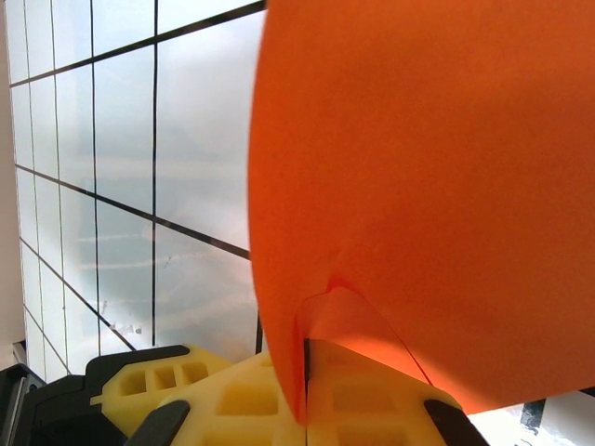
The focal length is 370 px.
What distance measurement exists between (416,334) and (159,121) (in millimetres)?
177

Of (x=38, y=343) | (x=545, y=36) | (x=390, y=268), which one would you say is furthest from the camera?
(x=38, y=343)

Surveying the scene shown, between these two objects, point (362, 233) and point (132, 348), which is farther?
point (132, 348)

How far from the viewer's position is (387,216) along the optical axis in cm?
9.6

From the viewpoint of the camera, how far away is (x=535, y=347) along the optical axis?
0.258 ft

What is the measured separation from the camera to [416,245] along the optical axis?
0.303 feet

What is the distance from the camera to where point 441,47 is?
83 millimetres

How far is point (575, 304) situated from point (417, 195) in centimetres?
3.9

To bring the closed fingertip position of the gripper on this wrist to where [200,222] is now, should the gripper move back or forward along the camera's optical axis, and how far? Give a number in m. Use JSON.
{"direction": "forward", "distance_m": 0.092}

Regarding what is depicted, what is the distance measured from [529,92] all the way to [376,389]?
66mm

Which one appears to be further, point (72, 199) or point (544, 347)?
point (72, 199)

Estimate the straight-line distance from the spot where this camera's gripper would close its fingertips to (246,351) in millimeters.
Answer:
81

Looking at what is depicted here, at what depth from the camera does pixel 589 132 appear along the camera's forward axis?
68mm

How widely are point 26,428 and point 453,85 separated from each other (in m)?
0.168

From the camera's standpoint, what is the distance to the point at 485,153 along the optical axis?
0.080m

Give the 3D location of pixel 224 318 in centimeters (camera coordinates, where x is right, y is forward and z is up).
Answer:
(-3.5, 17.7, -4.4)

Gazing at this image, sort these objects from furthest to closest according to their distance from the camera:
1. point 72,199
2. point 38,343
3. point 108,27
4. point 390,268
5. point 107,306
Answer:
1. point 38,343
2. point 72,199
3. point 107,306
4. point 108,27
5. point 390,268

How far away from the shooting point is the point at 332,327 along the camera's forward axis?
10.4cm

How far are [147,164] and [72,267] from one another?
7.45 inches

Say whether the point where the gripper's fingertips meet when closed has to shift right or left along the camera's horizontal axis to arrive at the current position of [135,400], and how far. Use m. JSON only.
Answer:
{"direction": "left", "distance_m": 0.061}

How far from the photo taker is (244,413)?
7.0 cm

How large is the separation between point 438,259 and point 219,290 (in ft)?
0.382

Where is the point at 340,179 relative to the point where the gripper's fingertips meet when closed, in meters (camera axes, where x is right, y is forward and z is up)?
(0.010, 0.007, 0.047)

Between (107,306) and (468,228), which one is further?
(107,306)

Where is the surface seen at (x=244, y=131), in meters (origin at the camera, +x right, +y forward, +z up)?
(-0.022, 0.155, 0.040)

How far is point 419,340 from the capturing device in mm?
95

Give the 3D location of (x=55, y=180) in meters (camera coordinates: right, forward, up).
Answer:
(-0.240, 0.361, 0.046)
